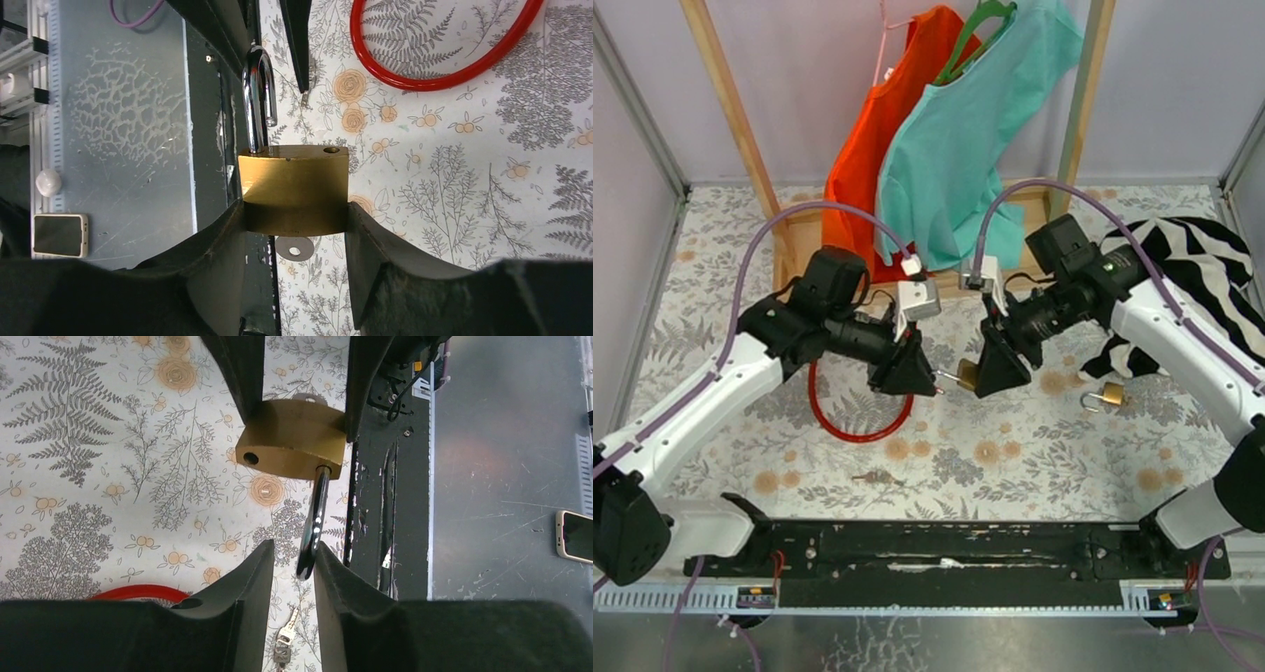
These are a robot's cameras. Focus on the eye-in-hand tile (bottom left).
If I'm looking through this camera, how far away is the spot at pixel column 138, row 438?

32.6 centimetres

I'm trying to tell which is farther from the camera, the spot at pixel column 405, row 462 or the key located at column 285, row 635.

The spot at pixel column 405, row 462

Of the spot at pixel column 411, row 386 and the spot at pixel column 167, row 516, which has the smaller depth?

The spot at pixel column 167, row 516

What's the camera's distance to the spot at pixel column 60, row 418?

30.5 centimetres

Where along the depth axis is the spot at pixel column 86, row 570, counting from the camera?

29.0 centimetres

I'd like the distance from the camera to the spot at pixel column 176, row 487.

33.0 centimetres

